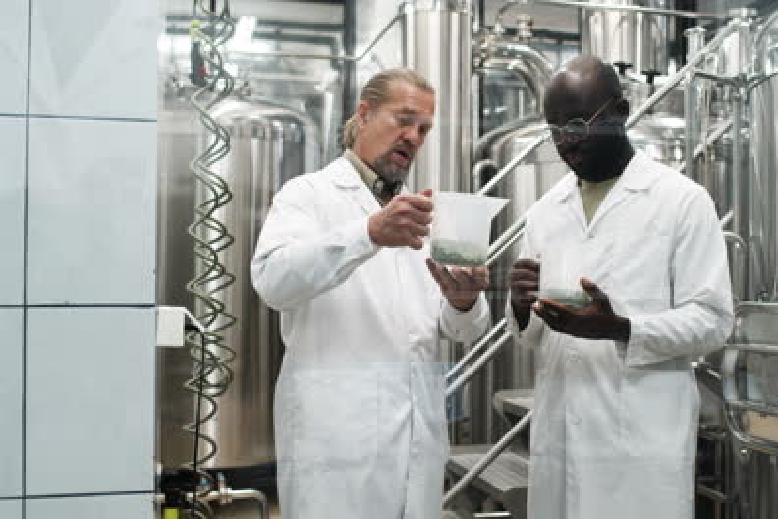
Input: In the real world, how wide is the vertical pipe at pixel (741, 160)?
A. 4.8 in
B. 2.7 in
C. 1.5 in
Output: C
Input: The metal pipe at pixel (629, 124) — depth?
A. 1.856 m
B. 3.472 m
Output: B
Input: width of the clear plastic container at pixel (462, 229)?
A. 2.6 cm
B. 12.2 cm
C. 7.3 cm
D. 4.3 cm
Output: B
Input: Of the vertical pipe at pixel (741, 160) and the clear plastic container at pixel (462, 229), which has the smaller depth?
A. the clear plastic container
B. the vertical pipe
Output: A
